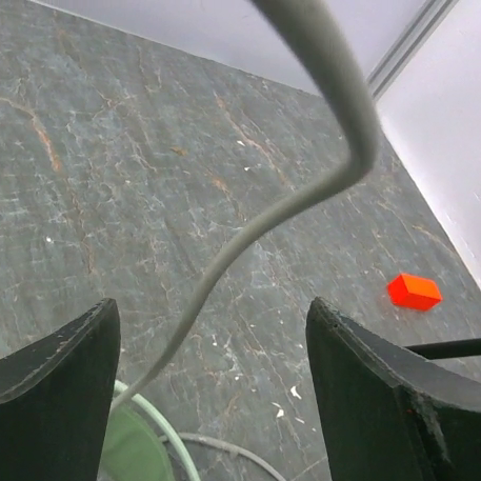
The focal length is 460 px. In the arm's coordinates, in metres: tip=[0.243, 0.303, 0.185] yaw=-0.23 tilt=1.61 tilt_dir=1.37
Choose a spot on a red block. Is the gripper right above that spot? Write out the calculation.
Red block: pixel (414, 289)
Going straight down, the gripper lands at: (80, 461)
Gap right in the image ≈ 0.307 m
Gap up in the image ≈ 0.208 m
Image right, in the arm's axes = (cos(yaw), sin(yaw)) = (cos(-0.23), sin(-0.23)) = (0.974, -0.228)
Image up, in the arm's axes = (-sin(yaw), cos(yaw)) = (0.228, 0.974)
Move = gap right × image right + gap up × image up = 0.307 × (0.974, -0.228) + 0.208 × (0.228, 0.974) = (0.346, 0.133) m
New position = tip + move = (0.243, 0.303) + (0.346, 0.133) = (0.589, 0.436) m
Length of the move = √(0.346² + 0.133²) = 0.371 m
Lined up (within 0.02 m)? 0.371 ≥ 0.02, so no
